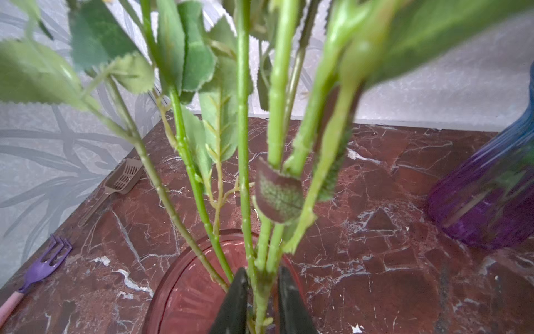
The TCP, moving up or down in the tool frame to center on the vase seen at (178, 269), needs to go 0.03 meters down.
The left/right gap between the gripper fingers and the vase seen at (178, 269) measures 0.05 meters to the left.
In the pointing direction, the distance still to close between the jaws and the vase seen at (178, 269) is 0.03 meters.
